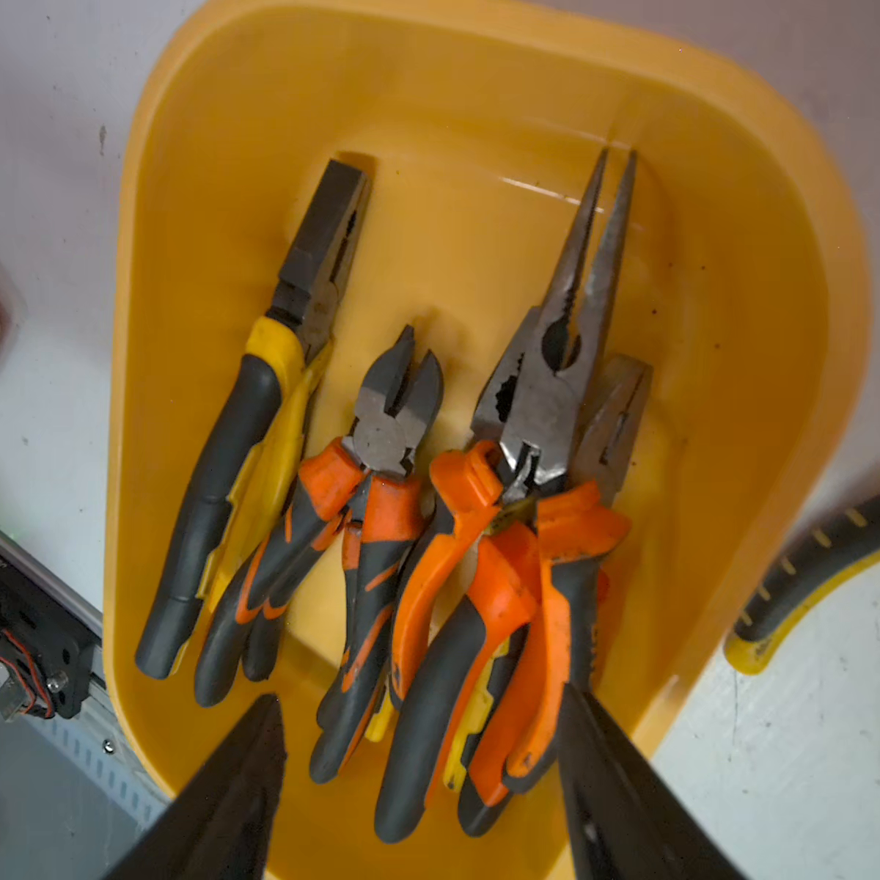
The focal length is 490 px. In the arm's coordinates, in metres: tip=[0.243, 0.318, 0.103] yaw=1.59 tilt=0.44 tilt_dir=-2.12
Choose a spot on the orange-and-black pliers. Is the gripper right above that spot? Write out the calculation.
Orange-and-black pliers: at (356, 490)
Spot straight below the gripper: (505, 582)
Offset right in the picture ≈ -0.058 m
Offset up in the picture ≈ 0.014 m
Picture right, in the arm's axes = (cos(yaw), sin(yaw)) = (cos(1.59), sin(1.59)) = (-0.019, 1.000)
Picture up, in the arm's axes = (-sin(yaw), cos(yaw)) = (-1.000, -0.019)
Move = offset right · picture right + offset up · picture up = -0.058 · (-0.019, 1.000) + 0.014 · (-1.000, -0.019) = (-0.013, -0.058) m
Goal = tip + move = (0.243, 0.318) + (-0.013, -0.058) = (0.230, 0.260) m
Distance to move = √((-0.013)² + (-0.058)²) = 0.059 m
Lined up (within 0.02 m)? 0.059 ≥ 0.02, so no
